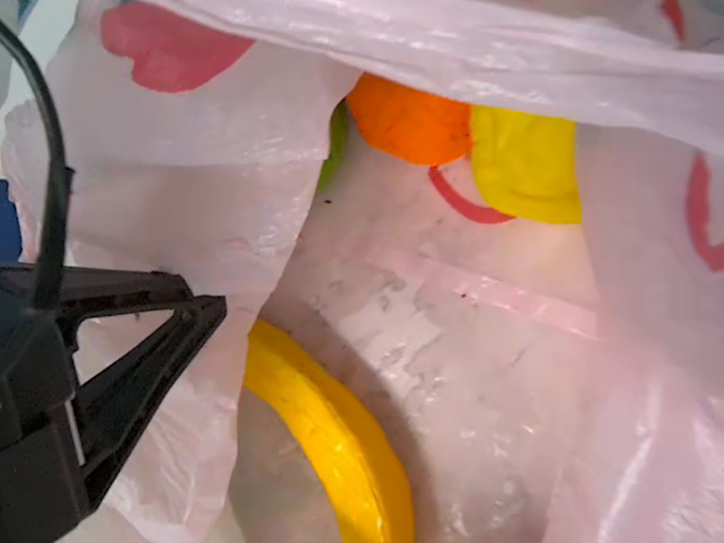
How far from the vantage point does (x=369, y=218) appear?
328 millimetres

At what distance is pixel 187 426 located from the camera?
0.239 metres

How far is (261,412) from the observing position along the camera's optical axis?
0.329 metres

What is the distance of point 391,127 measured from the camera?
0.292 metres

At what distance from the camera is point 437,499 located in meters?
0.291

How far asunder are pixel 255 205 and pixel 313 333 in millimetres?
111

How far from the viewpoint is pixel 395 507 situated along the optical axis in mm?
285

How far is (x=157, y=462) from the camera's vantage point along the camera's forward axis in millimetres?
235

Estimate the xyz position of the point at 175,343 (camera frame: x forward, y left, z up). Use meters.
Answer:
(0.207, 0.055, -0.020)

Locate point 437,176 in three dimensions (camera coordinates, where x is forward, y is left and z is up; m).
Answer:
(0.316, -0.034, 0.040)

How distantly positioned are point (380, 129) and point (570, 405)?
12.9 cm

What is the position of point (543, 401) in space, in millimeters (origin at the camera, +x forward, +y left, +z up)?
(281, -71, -48)

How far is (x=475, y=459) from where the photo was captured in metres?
0.288

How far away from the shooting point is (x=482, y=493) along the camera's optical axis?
28.4 centimetres
